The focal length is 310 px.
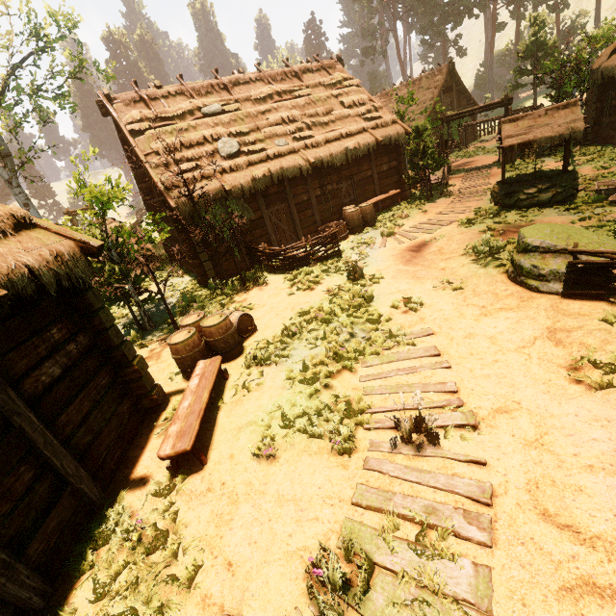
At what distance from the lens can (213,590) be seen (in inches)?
131

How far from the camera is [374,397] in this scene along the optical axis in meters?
5.16

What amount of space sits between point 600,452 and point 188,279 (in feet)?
47.9

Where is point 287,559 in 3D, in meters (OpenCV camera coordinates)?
(-0.23, 2.79, 3.41)

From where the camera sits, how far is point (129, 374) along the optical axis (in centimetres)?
578

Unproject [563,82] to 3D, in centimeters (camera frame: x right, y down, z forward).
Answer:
(1391, -1229, 1677)

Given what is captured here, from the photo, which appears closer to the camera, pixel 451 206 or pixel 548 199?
pixel 548 199

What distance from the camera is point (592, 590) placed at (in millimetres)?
2629

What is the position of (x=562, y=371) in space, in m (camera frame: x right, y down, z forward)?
(3.95, 0.98, 4.78)

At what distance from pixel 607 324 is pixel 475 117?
3836 cm

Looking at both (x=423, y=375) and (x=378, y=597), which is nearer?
(x=378, y=597)

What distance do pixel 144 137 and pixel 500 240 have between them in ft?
42.9

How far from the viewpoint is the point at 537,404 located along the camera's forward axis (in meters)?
4.40

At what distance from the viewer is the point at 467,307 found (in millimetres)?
6809

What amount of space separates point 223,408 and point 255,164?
10.5 meters

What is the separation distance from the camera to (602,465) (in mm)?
3529

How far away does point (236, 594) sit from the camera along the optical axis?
3232 millimetres

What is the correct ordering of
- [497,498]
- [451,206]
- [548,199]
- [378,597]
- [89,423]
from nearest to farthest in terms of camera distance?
[378,597], [497,498], [89,423], [548,199], [451,206]

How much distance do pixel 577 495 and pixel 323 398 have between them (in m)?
3.31

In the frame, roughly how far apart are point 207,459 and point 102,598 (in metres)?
1.77

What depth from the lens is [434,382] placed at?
5.09 m

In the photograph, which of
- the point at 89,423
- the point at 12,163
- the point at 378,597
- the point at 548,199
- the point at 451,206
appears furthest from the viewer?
the point at 12,163

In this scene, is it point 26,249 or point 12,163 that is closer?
point 26,249
